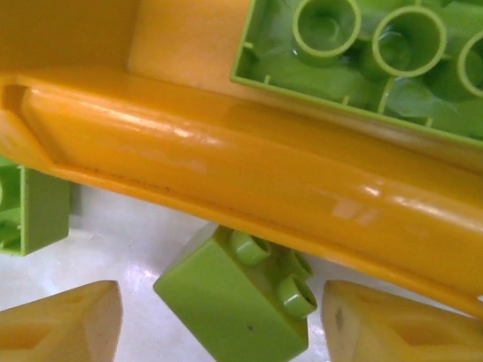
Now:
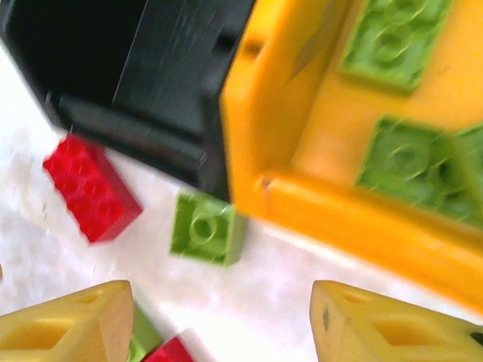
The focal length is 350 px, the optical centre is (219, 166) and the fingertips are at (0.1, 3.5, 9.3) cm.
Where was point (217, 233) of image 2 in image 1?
[8, 196]
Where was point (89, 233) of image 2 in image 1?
out of view
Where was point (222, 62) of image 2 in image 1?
out of view
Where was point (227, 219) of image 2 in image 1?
[19, 171]
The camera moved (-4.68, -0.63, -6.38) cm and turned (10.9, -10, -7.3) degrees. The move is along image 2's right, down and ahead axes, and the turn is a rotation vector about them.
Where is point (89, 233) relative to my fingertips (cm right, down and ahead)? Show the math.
Match in image 1: out of view, so can't triangulate
Depth ~ 19.7 cm
Right of the camera = (x - centre x) * depth / focal length = (89 - 219) * 19.7 / 350 = -7.3 cm
Down from the camera = (y - centre y) * depth / focal length = (233 - 166) * 19.7 / 350 = 3.8 cm
Offset = (right, down, depth) - fingertips = (-7.3, 3.8, 19.7) - (0.1, 3.5, 9.3) = (-7.4, 0.3, 10.4) cm
Between the fingers? no
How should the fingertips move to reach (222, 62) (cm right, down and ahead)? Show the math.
Match in image 1: out of view, so can't triangulate
Depth ~ 11.0 cm
Right of the camera = (x - centre x) * depth / focal length = (222 - 219) * 11.0 / 350 = 0.1 cm
Down from the camera = (y - centre y) * depth / focal length = (62 - 166) * 11.0 / 350 = -3.3 cm
Offset = (right, down, depth) - fingertips = (0.1, -3.3, 11.0) - (0.1, 3.5, 9.3) = (0.0, -6.8, 1.7) cm
Between the fingers? no
